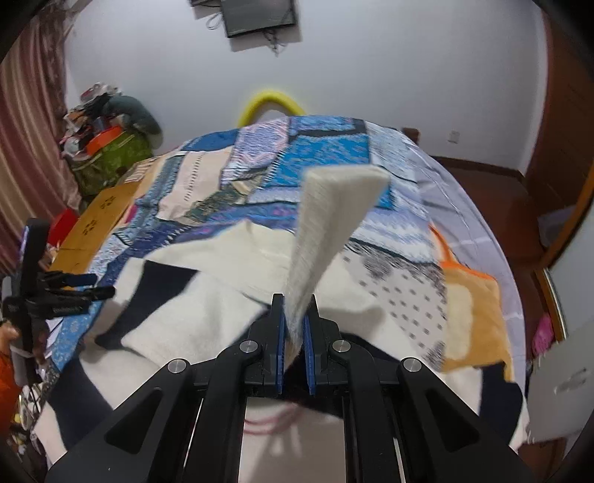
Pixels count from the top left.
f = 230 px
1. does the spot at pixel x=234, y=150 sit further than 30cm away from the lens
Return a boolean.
True
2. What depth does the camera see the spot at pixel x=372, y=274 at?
29cm.
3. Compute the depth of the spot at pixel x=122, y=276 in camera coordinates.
28cm.
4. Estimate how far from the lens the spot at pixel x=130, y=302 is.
26cm.
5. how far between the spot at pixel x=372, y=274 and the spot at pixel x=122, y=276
37cm.
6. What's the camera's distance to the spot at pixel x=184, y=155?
64cm.
